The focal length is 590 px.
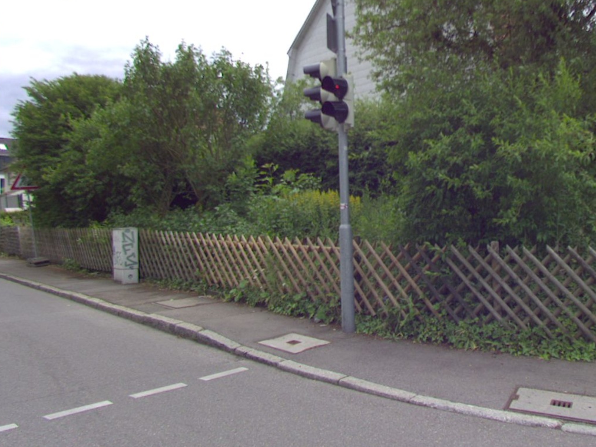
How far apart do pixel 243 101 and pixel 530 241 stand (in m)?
7.66

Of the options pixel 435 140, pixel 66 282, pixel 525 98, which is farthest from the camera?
pixel 66 282

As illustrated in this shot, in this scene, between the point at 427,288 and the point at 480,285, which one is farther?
the point at 427,288

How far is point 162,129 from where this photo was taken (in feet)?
48.0

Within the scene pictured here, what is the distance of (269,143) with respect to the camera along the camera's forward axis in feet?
49.0

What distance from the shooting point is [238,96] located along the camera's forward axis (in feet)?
42.4

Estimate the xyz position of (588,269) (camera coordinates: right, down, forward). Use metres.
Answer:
(2.82, 0.44, 5.44)

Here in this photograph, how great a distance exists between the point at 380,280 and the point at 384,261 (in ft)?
2.29

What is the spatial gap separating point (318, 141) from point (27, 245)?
11.1m

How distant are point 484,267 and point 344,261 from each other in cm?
265

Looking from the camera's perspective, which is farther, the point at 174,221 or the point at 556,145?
the point at 174,221

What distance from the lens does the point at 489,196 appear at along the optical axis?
6796 mm

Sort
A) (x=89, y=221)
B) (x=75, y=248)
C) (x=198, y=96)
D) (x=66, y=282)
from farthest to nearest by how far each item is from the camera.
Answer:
(x=89, y=221), (x=75, y=248), (x=66, y=282), (x=198, y=96)

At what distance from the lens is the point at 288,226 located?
9991mm

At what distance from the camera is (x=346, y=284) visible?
740cm

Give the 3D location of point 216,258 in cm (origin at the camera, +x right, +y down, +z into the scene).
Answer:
(-134, 56, 1011)

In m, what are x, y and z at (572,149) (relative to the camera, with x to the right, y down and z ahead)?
(2.60, -0.68, 5.30)

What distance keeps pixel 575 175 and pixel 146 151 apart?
10.9m

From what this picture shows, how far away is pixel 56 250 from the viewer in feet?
57.3

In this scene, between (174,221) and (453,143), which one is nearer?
(453,143)

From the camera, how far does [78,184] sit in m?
15.7

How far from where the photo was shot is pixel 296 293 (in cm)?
822

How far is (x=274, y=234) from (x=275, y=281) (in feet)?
4.99
